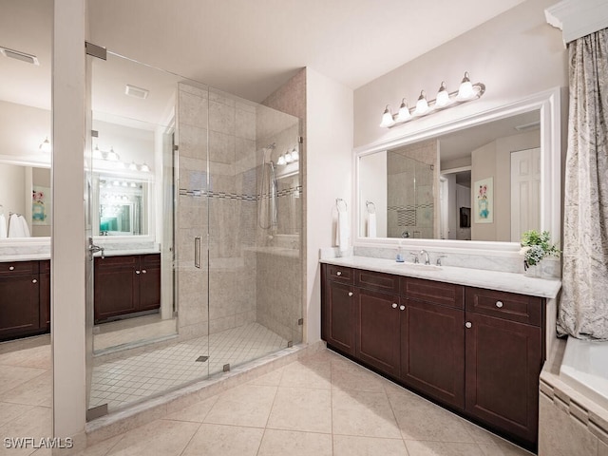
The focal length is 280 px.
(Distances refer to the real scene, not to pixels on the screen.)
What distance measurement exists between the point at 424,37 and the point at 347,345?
8.75 feet

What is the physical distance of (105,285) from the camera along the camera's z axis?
2297 millimetres

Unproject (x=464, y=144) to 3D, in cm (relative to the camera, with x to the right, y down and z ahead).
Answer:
(131, -68, 225)

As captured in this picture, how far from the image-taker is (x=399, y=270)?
2066 mm

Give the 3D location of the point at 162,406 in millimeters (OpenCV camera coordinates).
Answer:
(-899, 1135, 1756)

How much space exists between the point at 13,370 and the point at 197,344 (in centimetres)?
149

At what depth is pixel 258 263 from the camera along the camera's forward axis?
2.68 metres

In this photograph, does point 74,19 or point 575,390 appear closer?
point 575,390

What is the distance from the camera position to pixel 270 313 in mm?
2756

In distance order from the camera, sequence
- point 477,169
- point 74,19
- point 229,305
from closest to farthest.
point 74,19 < point 477,169 < point 229,305

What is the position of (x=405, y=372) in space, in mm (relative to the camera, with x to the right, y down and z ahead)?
(745, 1067, 2029)

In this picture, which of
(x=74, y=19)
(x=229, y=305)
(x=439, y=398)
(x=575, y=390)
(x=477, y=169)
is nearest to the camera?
(x=575, y=390)

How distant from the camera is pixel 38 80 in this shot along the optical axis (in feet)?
9.02

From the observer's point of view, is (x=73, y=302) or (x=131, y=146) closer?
(x=73, y=302)

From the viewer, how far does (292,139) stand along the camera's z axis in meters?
2.71

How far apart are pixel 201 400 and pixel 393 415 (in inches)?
51.2

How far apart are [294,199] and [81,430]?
2.15 metres

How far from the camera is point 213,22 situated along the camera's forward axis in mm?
2057

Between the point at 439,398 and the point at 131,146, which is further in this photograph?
the point at 131,146

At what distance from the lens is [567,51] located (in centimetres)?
172

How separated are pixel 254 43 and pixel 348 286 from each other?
2.23 meters

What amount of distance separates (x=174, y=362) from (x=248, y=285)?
2.83ft

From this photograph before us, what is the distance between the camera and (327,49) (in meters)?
2.38
